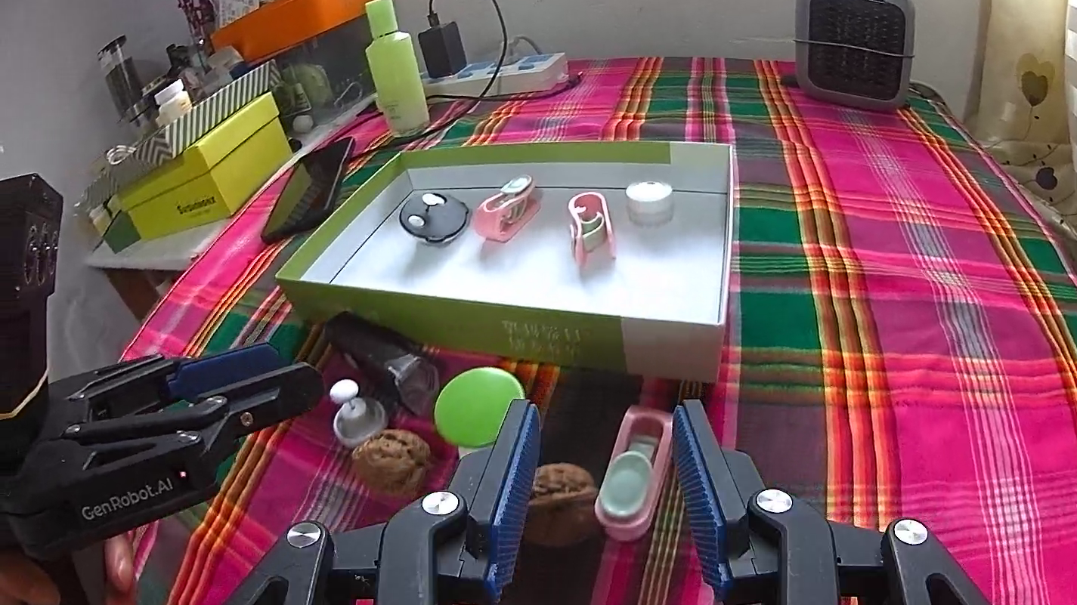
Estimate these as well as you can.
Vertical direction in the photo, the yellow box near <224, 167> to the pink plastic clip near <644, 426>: down.
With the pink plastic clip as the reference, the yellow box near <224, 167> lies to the left in the picture.
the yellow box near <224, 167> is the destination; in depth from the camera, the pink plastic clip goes farther
